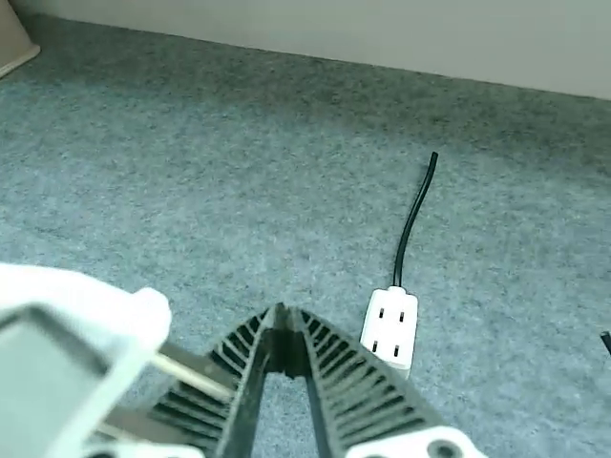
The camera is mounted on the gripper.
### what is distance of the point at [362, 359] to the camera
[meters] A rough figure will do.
0.10

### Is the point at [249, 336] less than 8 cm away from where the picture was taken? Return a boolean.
false

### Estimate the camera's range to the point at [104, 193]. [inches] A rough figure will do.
14

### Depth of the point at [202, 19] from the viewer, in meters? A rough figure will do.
0.47

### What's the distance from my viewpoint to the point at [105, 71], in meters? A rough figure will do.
0.46

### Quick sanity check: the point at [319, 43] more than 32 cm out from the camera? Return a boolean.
true

